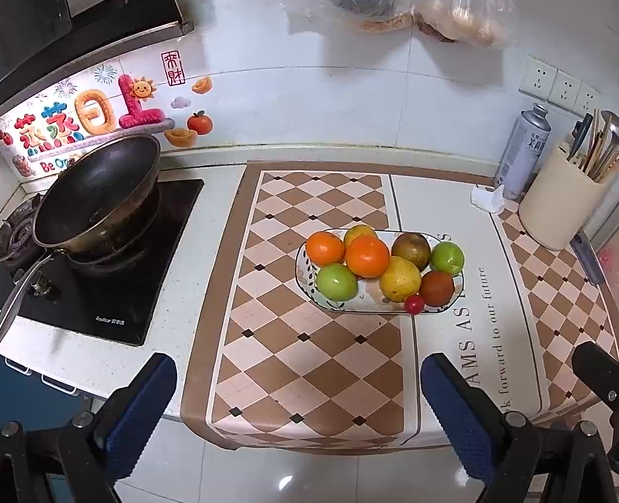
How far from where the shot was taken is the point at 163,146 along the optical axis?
2.167ft

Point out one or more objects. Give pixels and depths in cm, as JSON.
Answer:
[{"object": "yellow fruit", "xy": [400, 278], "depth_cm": 41.1}, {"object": "grey spray can", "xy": [524, 149], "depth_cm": 51.1}, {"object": "patterned oval plate", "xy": [304, 277], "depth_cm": 46.8}, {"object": "black wok", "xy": [97, 198], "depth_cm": 53.9}, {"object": "red fruit", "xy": [436, 287], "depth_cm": 40.9}, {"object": "brown fruit", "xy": [411, 250], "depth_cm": 44.7}]

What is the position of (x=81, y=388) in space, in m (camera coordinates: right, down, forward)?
(-0.383, 0.226, 0.362)

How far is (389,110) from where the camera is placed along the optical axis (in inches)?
22.69

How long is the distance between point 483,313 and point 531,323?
0.359ft

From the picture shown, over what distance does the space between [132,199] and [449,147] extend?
0.668 meters

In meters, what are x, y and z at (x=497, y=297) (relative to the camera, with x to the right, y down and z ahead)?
(0.334, 0.077, 0.456)

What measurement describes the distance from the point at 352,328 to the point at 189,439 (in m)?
0.967

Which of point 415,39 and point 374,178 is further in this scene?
point 374,178

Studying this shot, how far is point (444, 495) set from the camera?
2.580 ft

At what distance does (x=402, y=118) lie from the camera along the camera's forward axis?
23.15 inches

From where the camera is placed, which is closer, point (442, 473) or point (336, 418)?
point (336, 418)

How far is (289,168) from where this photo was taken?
67.1 centimetres

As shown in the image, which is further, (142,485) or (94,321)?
(142,485)

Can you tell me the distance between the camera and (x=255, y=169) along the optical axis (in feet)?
2.212

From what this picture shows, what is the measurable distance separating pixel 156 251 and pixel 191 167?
0.890ft

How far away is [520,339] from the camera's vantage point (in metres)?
0.406

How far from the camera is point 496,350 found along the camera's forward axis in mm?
398
